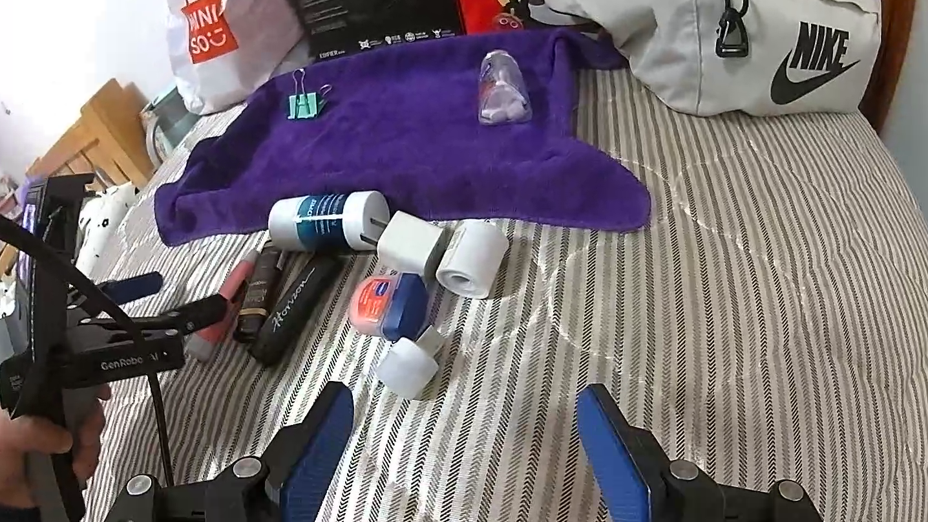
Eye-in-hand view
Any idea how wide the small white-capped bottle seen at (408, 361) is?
~0.9 inches.
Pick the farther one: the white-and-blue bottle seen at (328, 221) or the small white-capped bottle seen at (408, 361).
The white-and-blue bottle.
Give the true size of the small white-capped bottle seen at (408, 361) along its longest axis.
~1.4 inches.
